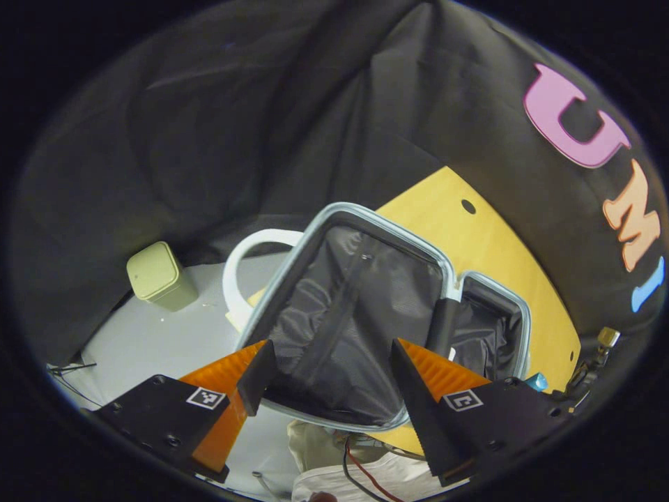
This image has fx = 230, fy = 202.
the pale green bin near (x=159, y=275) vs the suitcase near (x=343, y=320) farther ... the pale green bin
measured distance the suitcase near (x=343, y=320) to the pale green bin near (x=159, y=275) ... 0.682 m
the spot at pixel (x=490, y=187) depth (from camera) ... 0.554 m
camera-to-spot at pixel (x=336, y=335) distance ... 0.241 m
